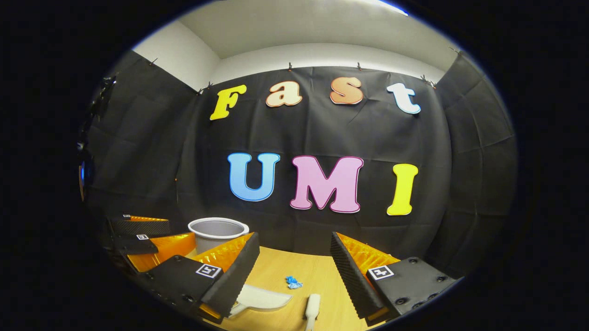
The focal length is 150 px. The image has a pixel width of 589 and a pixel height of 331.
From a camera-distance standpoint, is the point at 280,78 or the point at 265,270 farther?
the point at 280,78

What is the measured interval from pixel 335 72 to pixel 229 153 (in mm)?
876

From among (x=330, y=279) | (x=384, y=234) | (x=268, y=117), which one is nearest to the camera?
(x=330, y=279)

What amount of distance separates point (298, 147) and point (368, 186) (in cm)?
40.5

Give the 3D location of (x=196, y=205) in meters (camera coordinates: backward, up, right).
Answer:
(-0.822, -0.305, -0.670)

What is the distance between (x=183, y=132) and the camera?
0.878m

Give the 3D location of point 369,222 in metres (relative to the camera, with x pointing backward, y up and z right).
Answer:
(-0.607, -0.308, 0.362)

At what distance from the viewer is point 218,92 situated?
91.0cm

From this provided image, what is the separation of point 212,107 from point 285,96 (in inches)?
22.33

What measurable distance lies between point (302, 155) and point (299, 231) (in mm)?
441

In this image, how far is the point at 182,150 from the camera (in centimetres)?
88.7

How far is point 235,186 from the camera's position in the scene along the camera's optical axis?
80.2cm

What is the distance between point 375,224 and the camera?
1.957 ft

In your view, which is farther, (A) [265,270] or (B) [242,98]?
(B) [242,98]

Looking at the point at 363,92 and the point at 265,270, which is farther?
the point at 363,92

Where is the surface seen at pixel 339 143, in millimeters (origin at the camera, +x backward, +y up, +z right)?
(-687, 119, 214)

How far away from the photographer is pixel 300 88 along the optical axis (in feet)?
2.587

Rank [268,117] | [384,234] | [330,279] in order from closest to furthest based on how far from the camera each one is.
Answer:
1. [330,279]
2. [384,234]
3. [268,117]

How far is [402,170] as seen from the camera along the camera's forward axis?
0.588 metres

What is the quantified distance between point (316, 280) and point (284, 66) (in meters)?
1.401

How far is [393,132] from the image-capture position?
2.034ft

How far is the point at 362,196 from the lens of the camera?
0.629m

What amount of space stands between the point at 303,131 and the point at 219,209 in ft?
2.417
